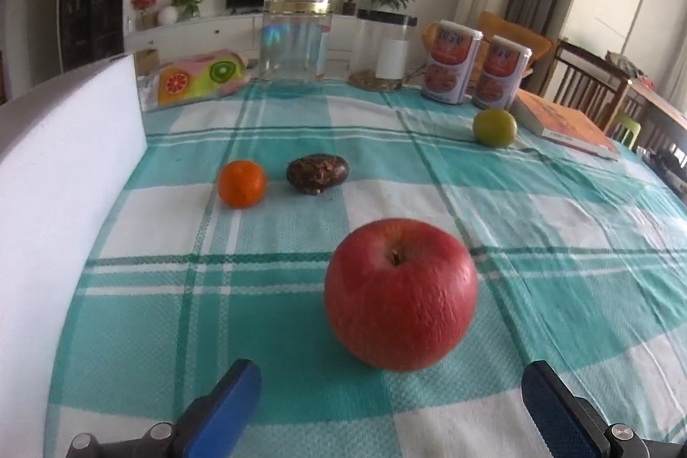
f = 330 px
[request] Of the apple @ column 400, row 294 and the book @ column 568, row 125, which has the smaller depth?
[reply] The apple is closer to the camera.
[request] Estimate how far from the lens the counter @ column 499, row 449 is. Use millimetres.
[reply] Maybe 131 millimetres.
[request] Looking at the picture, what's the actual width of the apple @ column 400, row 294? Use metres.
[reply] My estimate is 0.062 metres.
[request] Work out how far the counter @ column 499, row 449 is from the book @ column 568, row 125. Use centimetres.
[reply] It comes to 51.1 centimetres.
